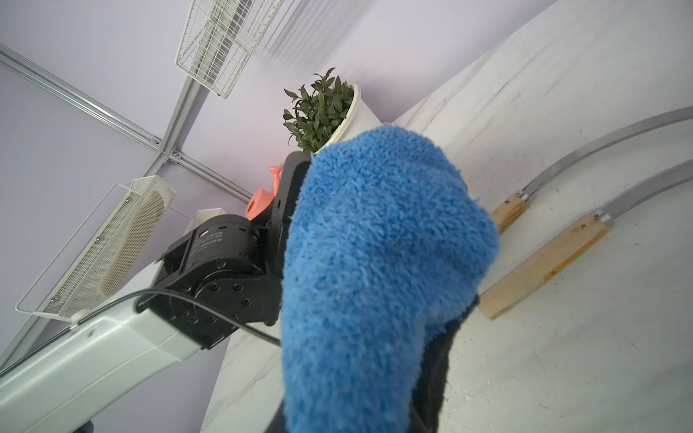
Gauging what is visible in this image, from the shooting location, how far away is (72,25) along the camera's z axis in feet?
1.72

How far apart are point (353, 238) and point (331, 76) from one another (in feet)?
1.87

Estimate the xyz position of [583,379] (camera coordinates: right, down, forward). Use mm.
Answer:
(190, 124, 191)

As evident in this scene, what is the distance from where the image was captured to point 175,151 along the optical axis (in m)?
0.79

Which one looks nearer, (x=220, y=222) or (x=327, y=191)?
(x=327, y=191)

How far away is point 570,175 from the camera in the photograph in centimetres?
26.0

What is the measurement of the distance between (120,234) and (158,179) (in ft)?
0.48

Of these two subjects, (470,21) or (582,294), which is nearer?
(582,294)

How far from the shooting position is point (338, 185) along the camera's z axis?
70 mm

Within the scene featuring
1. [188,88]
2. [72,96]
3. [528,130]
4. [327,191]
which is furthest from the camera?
[72,96]

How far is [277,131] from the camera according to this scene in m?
0.69

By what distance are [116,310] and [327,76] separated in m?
0.45

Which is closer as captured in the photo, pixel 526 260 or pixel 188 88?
pixel 526 260

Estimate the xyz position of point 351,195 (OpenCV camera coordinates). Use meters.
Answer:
(0.002, -0.004, 0.065)

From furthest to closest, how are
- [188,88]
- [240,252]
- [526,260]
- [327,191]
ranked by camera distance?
[188,88]
[526,260]
[240,252]
[327,191]

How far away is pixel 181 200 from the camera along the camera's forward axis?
78.1cm

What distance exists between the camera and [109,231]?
62.2cm

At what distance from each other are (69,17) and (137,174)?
35.0 cm

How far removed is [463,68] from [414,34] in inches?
4.83

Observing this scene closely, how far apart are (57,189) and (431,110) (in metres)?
0.89

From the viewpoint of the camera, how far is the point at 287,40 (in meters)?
0.50

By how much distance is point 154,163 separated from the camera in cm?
74.9

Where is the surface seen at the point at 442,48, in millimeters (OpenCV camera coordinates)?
(196, -296, 473)
